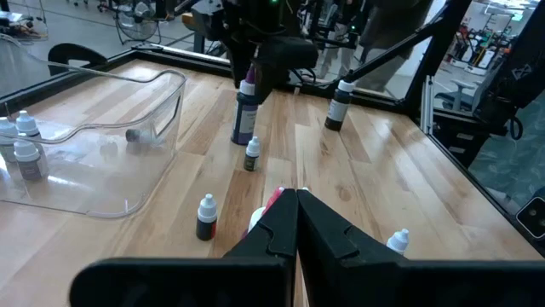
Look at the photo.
the surface at (170, 54)–the surface at (510, 116) distance: 35.0 inches
the surface at (158, 166) depth from viewpoint: 13.0 inches
the surface at (344, 170) camera range: 16.8 inches
